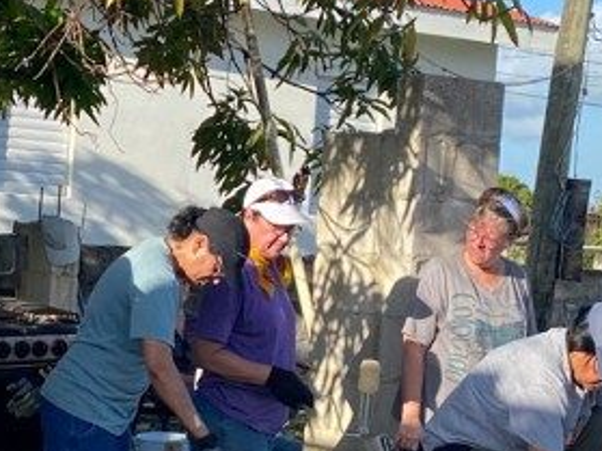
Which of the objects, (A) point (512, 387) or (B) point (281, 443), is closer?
(A) point (512, 387)

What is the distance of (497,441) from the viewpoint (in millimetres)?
5495

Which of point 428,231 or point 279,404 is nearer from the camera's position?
point 279,404

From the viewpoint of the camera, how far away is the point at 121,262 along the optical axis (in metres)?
6.01

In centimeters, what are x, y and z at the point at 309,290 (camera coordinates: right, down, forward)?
(4, 30, 881)

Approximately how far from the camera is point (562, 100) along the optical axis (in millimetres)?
10764

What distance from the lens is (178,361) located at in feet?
23.0

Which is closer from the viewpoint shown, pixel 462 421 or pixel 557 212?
pixel 462 421

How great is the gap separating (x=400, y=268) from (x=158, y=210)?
1098 cm

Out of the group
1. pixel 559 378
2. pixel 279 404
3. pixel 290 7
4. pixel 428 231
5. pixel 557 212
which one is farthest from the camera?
pixel 290 7

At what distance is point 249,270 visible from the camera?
21.8ft

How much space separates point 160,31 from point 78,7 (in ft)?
6.36

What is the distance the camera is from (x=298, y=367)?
833cm

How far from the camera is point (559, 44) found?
1133 cm

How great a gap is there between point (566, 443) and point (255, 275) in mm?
1472

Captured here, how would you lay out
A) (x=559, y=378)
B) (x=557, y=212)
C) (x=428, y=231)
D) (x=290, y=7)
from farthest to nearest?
(x=290, y=7), (x=557, y=212), (x=428, y=231), (x=559, y=378)

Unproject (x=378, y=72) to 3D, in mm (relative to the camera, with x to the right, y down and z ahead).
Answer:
(369, -732, 9094)

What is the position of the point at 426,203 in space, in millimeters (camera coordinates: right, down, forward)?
(528, -91, 8049)

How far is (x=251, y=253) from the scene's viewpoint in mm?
6436

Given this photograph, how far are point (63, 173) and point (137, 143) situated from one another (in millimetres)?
804

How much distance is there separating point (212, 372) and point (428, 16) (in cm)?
1326

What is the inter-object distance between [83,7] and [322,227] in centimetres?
172

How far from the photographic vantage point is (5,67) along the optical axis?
8.38 metres
